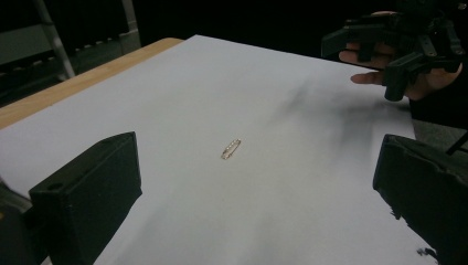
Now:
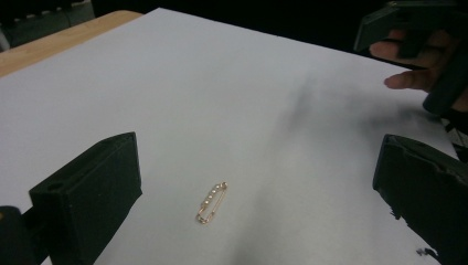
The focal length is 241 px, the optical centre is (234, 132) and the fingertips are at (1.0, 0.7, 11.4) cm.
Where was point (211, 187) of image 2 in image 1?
[231, 141]
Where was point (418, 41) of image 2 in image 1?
[368, 50]
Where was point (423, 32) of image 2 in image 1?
[370, 44]
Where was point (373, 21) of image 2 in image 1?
[330, 38]
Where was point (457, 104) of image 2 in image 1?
[408, 93]
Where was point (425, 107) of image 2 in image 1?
[386, 97]
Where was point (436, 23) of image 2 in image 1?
[376, 38]
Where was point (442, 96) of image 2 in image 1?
[394, 88]
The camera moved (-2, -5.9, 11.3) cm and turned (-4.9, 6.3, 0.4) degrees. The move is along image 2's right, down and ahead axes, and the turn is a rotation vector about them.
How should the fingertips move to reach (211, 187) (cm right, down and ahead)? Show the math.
Same point in image 1: (231, 141)
Lens distortion: small
Corrected for the turn = (231, 141) rotated by (4.9, -6.3, -0.4) degrees = (204, 120)
Parallax in y = 120 - 187 = -67 px
Pixels from centre = 120 - 132 = -12 px
Depth = (focal length × move down - pixels from centre × move ahead) / parallax = (241 × (-5.9) - (-12) × 11.3) / (-67) = (-1421.9 - (-135.6)) / (-67) = -1286.3 / (-67) = 19.2 cm
Right of the camera = (x - centre x) × depth / focal length = (211 - 234) × 19.2 / 241 = -1.8 cm
Down from the camera = (y - centre y) × depth / focal length = (187 - 132) × 19.2 / 241 = 4.4 cm
Offset = (right, down, depth) - fingertips = (-1.8, 4.4, 19.2) - (1.0, 0.7, 11.4) = (-2.8, 3.7, 7.8) cm
Would closing now pinch that exact spot? no
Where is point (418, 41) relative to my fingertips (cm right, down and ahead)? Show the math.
Same point in image 1: (368, 50)
Lens distortion: small
Corrected for the turn = (368, 50) rotated by (4.9, -6.3, -0.4) degrees = (338, 31)
Parallax in x = 338 - 418 = -80 px
Pixels from centre = 338 - 234 = 104 px
Depth = (focal length × move right - pixels from centre × move ahead) / parallax = (241 × (-2) - 104 × 11.3) / (-80) = (-482 - 1175.2) / (-80) = -1657.2 / (-80) = 20.7 cm
Right of the camera ≈ 16.1 cm
Down from the camera ≈ -8.0 cm
Offset = (right, down, depth) - fingertips = (16.1, -8.0, 20.7) - (1.0, 0.7, 11.4) = (15.1, -8.7, 9.3) cm
Would closing now pinch that exact spot? no
